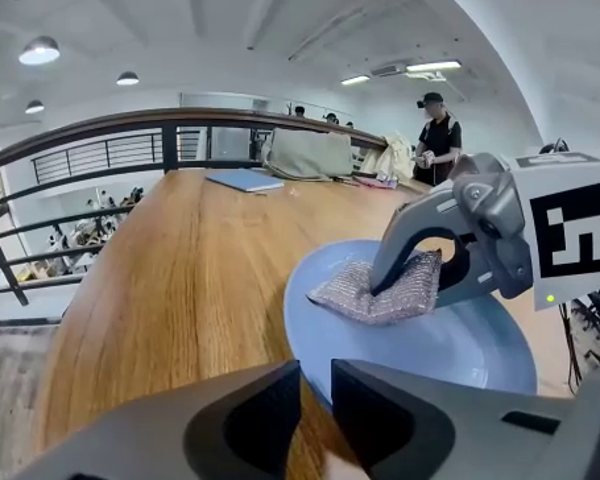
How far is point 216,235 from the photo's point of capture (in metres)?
0.284

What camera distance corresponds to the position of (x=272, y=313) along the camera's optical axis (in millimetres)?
171

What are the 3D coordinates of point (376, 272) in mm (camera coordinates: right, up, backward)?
(67, -28, -164)

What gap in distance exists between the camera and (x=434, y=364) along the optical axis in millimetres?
127

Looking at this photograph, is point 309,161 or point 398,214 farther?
point 309,161

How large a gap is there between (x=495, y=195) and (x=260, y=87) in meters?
6.189

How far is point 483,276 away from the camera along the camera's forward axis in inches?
4.51

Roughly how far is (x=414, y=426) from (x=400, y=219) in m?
0.132

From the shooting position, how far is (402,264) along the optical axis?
15.6 cm

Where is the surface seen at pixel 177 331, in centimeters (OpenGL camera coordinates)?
(-10.2, -7.2, -14.0)

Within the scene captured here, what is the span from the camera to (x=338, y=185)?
0.727 m

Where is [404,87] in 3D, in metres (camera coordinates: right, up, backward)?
(2.447, 3.852, -3.940)

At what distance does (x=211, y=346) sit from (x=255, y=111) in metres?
0.924

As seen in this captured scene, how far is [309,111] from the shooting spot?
16.807 feet

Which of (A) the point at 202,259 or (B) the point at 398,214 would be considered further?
(A) the point at 202,259

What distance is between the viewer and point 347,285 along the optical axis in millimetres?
178

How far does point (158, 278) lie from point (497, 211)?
0.288 m

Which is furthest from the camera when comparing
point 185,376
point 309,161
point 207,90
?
point 207,90

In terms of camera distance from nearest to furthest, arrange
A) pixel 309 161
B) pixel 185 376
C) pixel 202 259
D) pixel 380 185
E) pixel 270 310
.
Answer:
pixel 185 376 < pixel 270 310 < pixel 202 259 < pixel 309 161 < pixel 380 185

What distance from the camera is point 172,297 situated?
17.0 cm

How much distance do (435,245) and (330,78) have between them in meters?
6.332

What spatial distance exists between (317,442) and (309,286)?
12.6 cm
